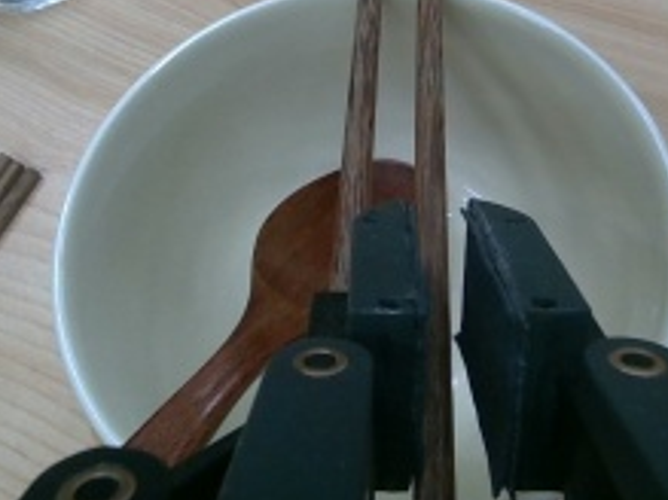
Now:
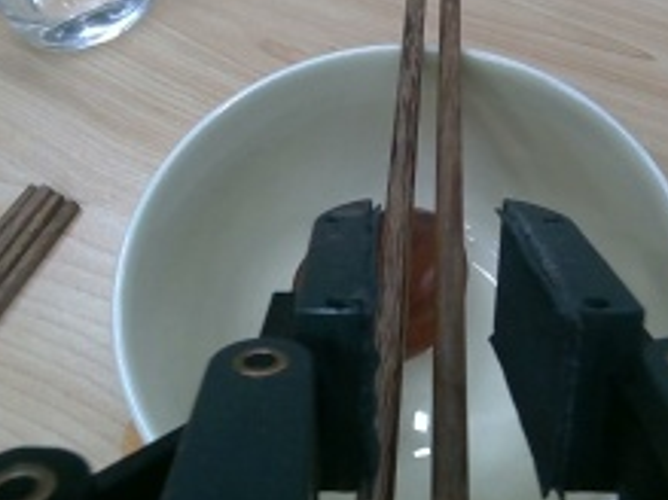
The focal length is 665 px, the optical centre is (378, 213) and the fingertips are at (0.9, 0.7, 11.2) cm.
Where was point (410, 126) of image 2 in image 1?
[368, 66]
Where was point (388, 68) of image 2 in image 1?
[346, 6]
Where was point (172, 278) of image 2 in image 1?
[125, 246]
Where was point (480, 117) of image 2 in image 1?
[455, 58]
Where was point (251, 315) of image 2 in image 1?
[212, 281]
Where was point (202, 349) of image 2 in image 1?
[168, 324]
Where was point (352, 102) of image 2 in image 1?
[310, 46]
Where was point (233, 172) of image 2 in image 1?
[184, 127]
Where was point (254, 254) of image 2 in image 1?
[214, 216]
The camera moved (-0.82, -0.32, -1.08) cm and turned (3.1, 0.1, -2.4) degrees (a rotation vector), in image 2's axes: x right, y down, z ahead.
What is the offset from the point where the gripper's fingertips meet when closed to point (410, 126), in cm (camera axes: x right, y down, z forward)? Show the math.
Same point in image 1: (368, 66)
Lens distortion: small
Without the rotation = (368, 66) rotated by (-3.1, -0.1, 2.4) degrees = (372, 103)
Parallax in x = 372 - 410 = -38 px
Pixels from centre = 372 - 378 = -6 px
Depth = (focal length * move right - pixels from centre * move ahead) / parallax = (665 * (-0.82) - (-6) * (-1.08)) / (-38) = (-545.3 - 6.48) / (-38) = -551.78 / (-38) = 14.5 cm
Right of the camera = (x - centre x) * depth / focal length = (410 - 378) * 14.5 / 665 = 0.7 cm
Down from the camera = (y - centre y) * depth / focal length = (126 - 213) * 14.5 / 665 = -1.9 cm
From the fingertips = (right, down, depth) - fingertips = (0.7, -1.9, 14.5) - (0.9, 0.7, 11.2) = (-0.2, -2.6, 3.3) cm
If I closed now, would that point be between the fingertips? no
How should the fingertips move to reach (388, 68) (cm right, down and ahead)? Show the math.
Same point in image 1: (346, 6)
Lens distortion: small
Without the rotation = (346, 6) rotated by (-3.1, -0.1, 2.4) degrees = (353, 44)
Parallax in x = 353 - 388 = -35 px
Pixels from centre = 353 - 378 = -25 px
Depth = (focal length * move right - pixels from centre * move ahead) / parallax = (665 * (-0.82) - (-25) * (-1.08)) / (-35) = (-545.3 - 27) / (-35) = -572.3 / (-35) = 16.4 cm
Right of the camera = (x - centre x) * depth / focal length = (388 - 378) * 16.4 / 665 = 0.2 cm
Down from the camera = (y - centre y) * depth / focal length = (68 - 213) * 16.4 / 665 = -3.6 cm
From the fingertips = (right, down, depth) - fingertips = (0.2, -3.6, 16.4) - (0.9, 0.7, 11.2) = (-0.7, -4.3, 5.2) cm
If I closed now, would that point be between the fingertips? no
